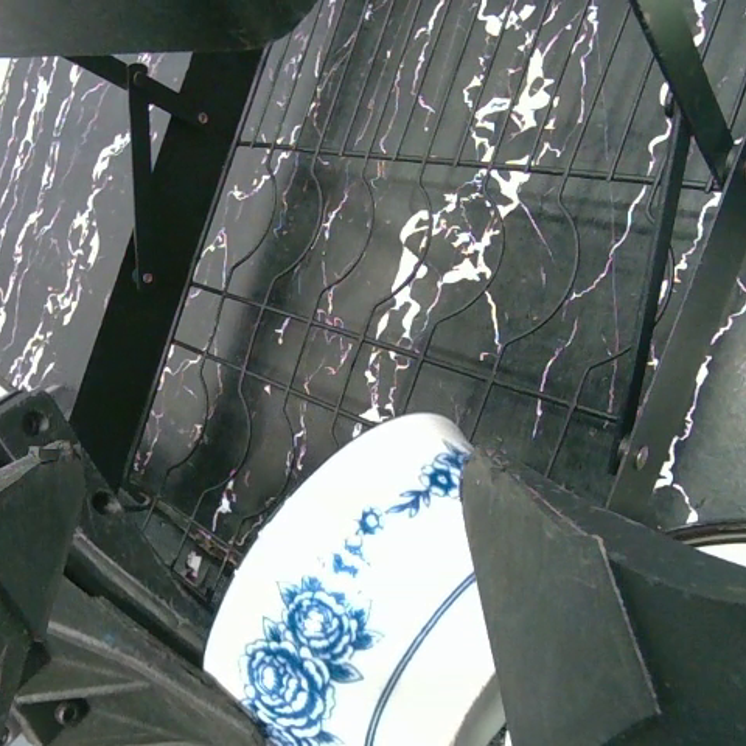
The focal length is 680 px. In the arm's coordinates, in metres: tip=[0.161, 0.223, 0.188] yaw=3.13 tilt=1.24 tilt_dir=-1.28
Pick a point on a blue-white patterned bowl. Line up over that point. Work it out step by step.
Blue-white patterned bowl: at (348, 659)
Where the gripper would land: (351, 472)
Gap right in the picture ~ -0.002 m
Gap up in the picture ~ -0.045 m
Picture right, in the arm's axes = (cos(yaw), sin(yaw)) = (cos(3.13), sin(3.13)) = (-1.000, 0.012)
Picture up, in the arm's axes = (-sin(yaw), cos(yaw)) = (-0.012, -1.000)
Move = gap right * picture right + gap up * picture up = -0.002 * (-1.000, 0.012) + (-0.045) * (-0.012, -1.000) = (0.003, 0.045) m
Target = tip + move = (0.161, 0.223) + (0.003, 0.045) = (0.164, 0.268) m
Length of the move = sqrt(0.003**2 + 0.045**2) = 0.045 m
Lined up before the move (within 0.02 m)? 0.045 >= 0.02, so no
